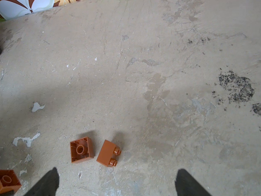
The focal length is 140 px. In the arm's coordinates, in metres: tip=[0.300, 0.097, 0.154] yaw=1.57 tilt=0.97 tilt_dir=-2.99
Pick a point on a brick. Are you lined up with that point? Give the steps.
Brick: at (2, 182)
Where the gripper would land if lowered straight down: (137, 178)
Offset right in the picture ≈ -0.180 m
Offset up in the picture ≈ -0.006 m
Picture right, in the arm's axes = (cos(yaw), sin(yaw)) = (cos(1.57), sin(1.57)) = (0.001, 1.000)
Picture up, in the arm's axes = (-sin(yaw), cos(yaw)) = (-1.000, 0.001)
Move = offset right × picture right + offset up × picture up = -0.180 × (0.001, 1.000) + (-0.006) × (-1.000, 0.001) = (0.006, -0.180) m
Target = tip + move = (0.300, 0.097) + (0.006, -0.180) = (0.306, -0.083) m
Length of the move = √(0.006² + (-0.180)²) = 0.180 m
Lined up (within 0.02 m)? 0.180 ≥ 0.02, so no
